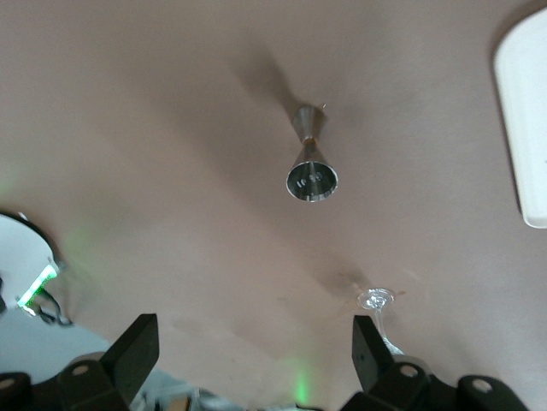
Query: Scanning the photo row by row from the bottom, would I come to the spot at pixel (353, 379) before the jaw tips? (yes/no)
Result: Yes.
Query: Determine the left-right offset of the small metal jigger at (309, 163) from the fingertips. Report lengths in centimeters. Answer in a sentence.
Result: Measured left/right from the fingertips, the small metal jigger at (309, 163) sits 4.0 cm right.
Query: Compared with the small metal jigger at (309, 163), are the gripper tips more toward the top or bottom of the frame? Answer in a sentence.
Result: The gripper tips are closer to the bottom edge than the small metal jigger at (309, 163).
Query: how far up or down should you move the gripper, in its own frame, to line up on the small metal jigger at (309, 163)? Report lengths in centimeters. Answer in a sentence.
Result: The up/down offset of the small metal jigger at (309, 163) from the tool axis, in the gripper's frame, is 9.1 cm up.
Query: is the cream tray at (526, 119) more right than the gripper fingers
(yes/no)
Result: Yes
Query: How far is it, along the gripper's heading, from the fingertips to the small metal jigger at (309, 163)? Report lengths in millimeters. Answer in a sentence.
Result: The gripper's remaining advance to be level with the small metal jigger at (309, 163) is 142 mm.
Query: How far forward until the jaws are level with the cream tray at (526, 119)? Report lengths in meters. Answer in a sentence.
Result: Depth-wise, along the approach, the cream tray at (526, 119) lies in front of the fingers by 0.221 m.
